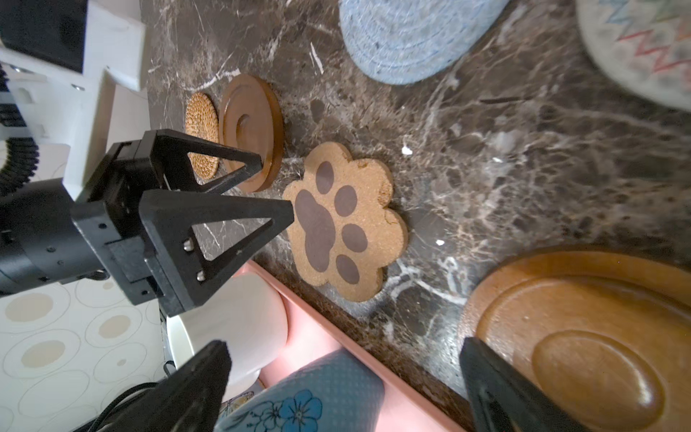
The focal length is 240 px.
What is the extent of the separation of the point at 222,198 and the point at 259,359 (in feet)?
0.557

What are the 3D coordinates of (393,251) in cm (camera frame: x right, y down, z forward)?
(3.2, 2.3, 16.0)

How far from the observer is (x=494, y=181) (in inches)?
4.90

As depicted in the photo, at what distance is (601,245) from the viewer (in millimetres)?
103

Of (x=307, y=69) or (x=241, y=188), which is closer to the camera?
(x=307, y=69)

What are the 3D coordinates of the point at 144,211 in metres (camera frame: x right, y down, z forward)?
(-0.090, -0.001, 0.109)

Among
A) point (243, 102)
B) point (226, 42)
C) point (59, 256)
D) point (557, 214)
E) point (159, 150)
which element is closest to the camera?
point (557, 214)

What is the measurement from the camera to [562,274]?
0.104 meters

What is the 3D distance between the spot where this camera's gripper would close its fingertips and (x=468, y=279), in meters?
0.086

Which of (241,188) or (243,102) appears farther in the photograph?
(241,188)

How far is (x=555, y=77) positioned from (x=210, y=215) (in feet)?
0.571

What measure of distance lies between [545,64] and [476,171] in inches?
1.95

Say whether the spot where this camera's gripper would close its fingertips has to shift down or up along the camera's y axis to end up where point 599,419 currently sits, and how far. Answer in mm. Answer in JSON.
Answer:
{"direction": "down", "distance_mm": 33}

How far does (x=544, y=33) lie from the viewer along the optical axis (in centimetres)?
10.5

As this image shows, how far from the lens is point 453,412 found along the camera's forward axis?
0.157 meters

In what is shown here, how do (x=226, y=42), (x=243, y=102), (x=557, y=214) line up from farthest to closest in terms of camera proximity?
(x=226, y=42) > (x=243, y=102) > (x=557, y=214)

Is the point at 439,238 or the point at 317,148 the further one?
the point at 317,148

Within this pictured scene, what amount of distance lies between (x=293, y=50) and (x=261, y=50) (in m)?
0.049

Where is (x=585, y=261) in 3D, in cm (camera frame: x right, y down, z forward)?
(9.8, 1.8, 9.9)

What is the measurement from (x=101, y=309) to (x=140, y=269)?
2.178 ft

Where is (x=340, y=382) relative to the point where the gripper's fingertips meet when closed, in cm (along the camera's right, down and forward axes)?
(-0.2, 5.7, 7.1)

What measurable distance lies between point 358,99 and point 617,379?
186 mm

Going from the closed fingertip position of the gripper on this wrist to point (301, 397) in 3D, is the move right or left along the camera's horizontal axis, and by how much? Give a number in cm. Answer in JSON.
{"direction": "left", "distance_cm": 2.5}

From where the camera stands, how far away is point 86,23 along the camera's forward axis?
106 millimetres

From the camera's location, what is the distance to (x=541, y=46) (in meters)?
0.106

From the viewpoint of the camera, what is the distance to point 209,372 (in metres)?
0.083

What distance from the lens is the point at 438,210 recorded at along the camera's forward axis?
0.144m
